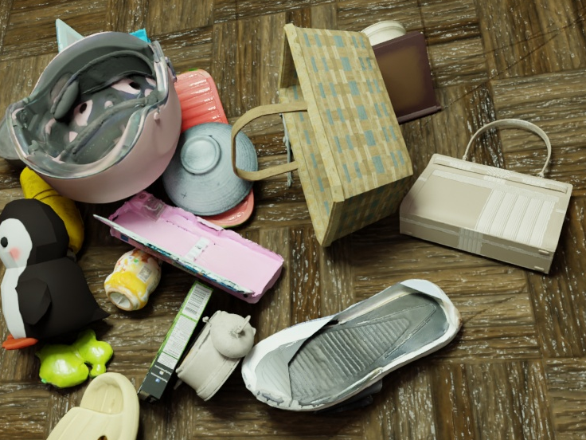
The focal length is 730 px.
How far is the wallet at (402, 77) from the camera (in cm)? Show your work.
Edges: (397, 37), (424, 116)
Actual span parallel to the image plane ≈ 11.3 cm
Span in the image = sqrt((424 - 397)^2 + (116 - 37)^2) = 83 px
Distance = focal length * actual span / span in the image = 730 * 11.3 / 83 = 99.4 cm
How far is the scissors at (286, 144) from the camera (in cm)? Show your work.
Edges: (280, 90), (289, 187)
Actual span parallel to the image plane ≈ 14.0 cm
Span in the image = sqrt((289 - 280)^2 + (187 - 90)^2) = 97 px
Distance = focal length * actual span / span in the image = 730 * 14.0 / 97 = 105.4 cm
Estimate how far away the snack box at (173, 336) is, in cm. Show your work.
Edges: (204, 284), (147, 400)
Actual span parallel to the image plane ≈ 16.0 cm
Span in the image = sqrt((204 - 147)^2 + (400 - 284)^2) = 129 px
Distance = focal length * actual span / span in the image = 730 * 16.0 / 129 = 90.5 cm
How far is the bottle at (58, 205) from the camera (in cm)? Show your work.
Edges: (23, 168), (83, 244)
Actual span parallel to the image plane ≈ 14.1 cm
Span in the image = sqrt((83 - 23)^2 + (244 - 168)^2) = 97 px
Distance = focal length * actual span / span in the image = 730 * 14.1 / 97 = 106.1 cm
